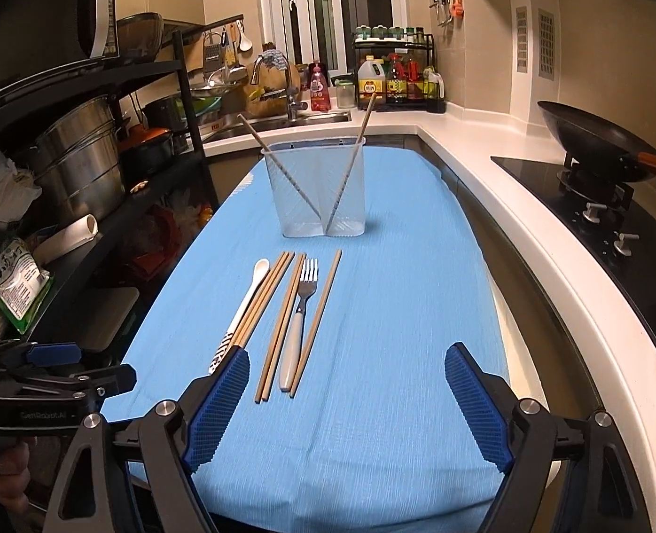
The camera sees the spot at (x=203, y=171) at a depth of 1.006 meters.
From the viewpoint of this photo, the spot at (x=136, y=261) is 0.736 meters away.
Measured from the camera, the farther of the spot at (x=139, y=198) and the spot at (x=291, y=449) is the spot at (x=139, y=198).
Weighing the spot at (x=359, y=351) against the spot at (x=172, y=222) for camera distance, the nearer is the spot at (x=359, y=351).
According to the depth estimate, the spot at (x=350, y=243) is 0.452 meters from the camera.
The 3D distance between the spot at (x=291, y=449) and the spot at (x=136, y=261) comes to 0.774 meters.
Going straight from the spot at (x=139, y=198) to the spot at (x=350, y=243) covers 0.606 meters.
